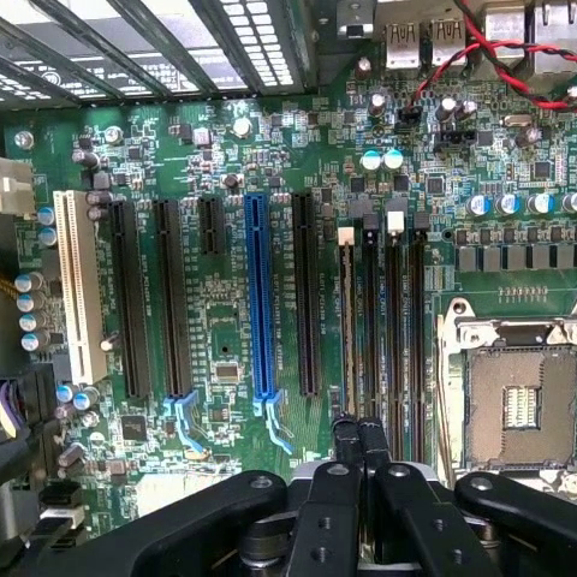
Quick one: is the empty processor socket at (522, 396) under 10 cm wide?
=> Yes.
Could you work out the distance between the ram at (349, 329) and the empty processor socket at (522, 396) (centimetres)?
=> Roughly 8.4 cm in a straight line.
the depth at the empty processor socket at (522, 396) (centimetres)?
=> About 21.3 cm from the camera.
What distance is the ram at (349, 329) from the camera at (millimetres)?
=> It's roughly 213 mm from the lens.
